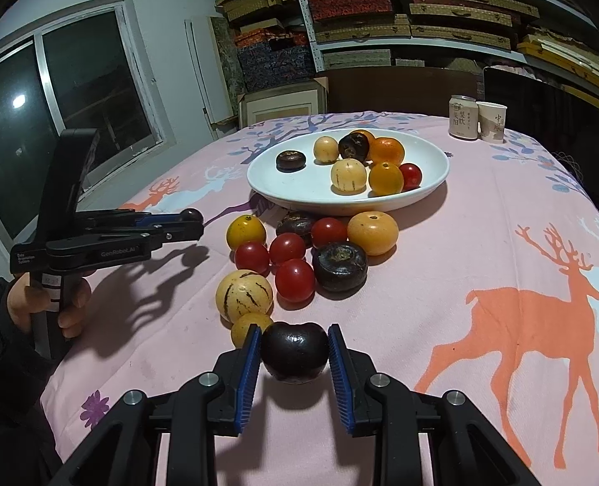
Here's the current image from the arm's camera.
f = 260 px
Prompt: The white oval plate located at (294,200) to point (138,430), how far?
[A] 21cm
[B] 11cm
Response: A

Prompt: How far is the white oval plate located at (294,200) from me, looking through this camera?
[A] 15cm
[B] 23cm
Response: B

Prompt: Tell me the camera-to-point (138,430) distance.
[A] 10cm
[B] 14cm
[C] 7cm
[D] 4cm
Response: D

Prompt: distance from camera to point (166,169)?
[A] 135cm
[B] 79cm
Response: A

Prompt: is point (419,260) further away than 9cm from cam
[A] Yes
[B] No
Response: A

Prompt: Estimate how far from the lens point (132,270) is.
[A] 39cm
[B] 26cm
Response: B

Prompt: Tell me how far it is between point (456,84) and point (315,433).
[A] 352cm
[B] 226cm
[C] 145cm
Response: C

